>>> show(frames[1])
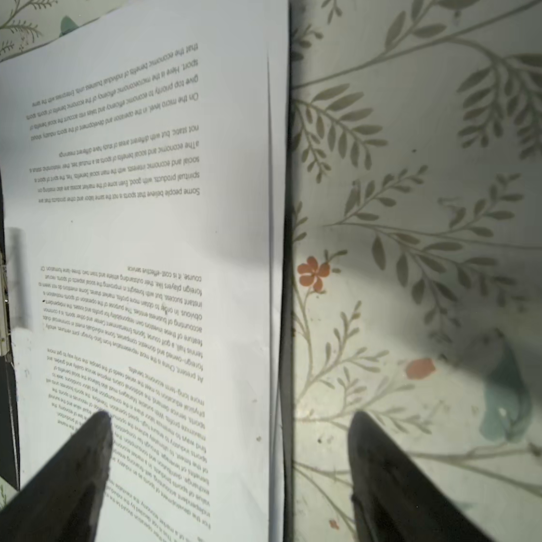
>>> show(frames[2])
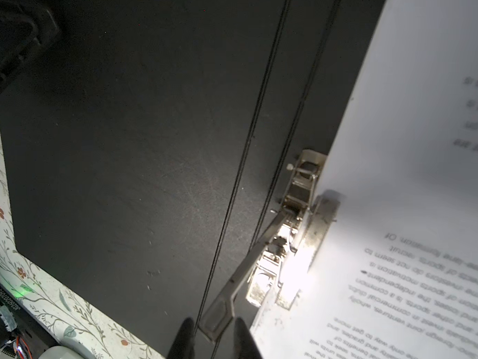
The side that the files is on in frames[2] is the right.
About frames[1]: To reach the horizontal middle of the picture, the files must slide right.
